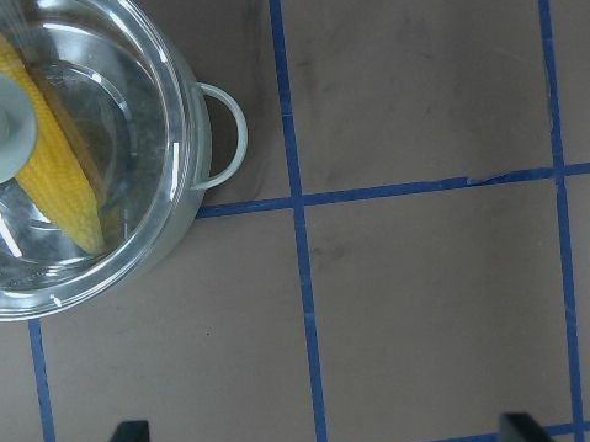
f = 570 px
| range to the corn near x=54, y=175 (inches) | 15.7 |
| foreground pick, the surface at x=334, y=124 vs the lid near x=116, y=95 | lid near x=116, y=95 |
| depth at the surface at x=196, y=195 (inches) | 17.1 |
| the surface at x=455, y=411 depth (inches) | 20.7 |
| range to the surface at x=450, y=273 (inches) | 20.3 |
